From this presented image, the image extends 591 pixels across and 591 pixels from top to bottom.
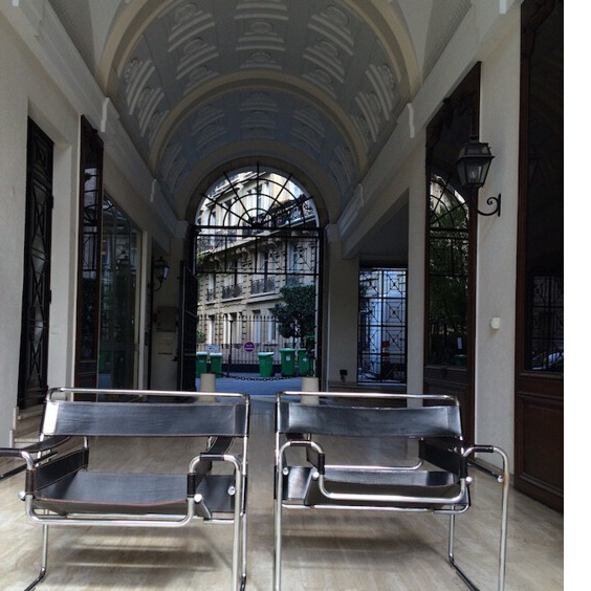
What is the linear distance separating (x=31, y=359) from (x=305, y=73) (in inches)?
304

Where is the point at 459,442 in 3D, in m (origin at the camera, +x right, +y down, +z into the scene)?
(0.66, 0.60, 2.63)

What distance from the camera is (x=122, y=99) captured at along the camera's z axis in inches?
339

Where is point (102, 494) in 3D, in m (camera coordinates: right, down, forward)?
(-0.72, 0.74, 2.34)

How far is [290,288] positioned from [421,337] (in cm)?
2146

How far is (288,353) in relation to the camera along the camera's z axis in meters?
22.1

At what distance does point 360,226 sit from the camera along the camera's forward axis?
1236cm

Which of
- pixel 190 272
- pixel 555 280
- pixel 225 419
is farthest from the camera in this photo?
pixel 190 272

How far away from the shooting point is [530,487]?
418cm

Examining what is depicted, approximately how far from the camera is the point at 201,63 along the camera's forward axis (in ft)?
35.4

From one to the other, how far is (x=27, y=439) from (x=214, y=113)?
9.49 metres

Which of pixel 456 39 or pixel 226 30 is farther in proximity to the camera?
pixel 226 30

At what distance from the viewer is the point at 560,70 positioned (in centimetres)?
398

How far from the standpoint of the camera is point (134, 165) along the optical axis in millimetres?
9801

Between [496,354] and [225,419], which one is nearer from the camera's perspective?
[225,419]

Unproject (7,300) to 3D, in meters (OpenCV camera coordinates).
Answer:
(-2.21, 0.03, 4.82)

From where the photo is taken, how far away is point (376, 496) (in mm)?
2338

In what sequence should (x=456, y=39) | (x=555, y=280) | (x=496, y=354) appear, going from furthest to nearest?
(x=456, y=39) > (x=496, y=354) > (x=555, y=280)

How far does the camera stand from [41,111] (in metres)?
5.68

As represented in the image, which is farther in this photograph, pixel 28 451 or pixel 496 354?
pixel 496 354

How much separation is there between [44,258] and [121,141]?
9.34 ft

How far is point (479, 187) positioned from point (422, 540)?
3.04m

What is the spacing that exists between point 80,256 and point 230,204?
373 inches
